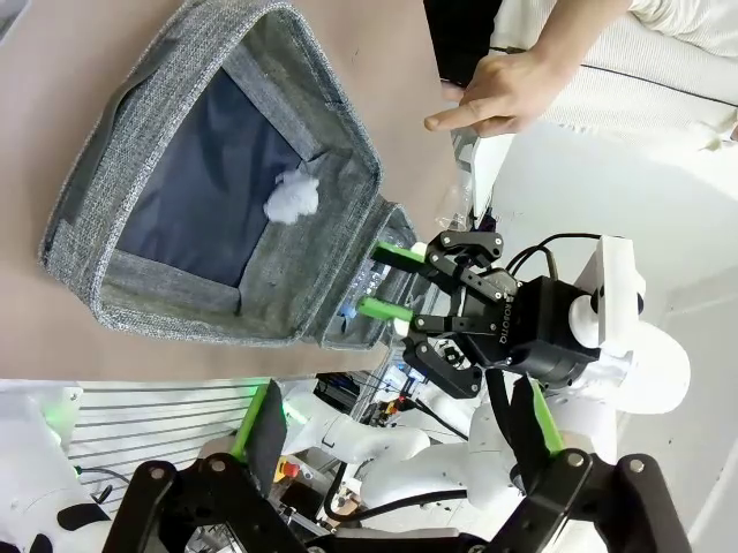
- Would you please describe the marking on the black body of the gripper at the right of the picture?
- White lettering reading "ROBOTIQ"
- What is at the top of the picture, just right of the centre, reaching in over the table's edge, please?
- A person's hand
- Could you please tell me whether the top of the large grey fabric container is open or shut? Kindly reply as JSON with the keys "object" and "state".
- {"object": "large grey fabric container", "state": "open"}
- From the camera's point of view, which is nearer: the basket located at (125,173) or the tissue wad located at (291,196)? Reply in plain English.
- The basket is closest.
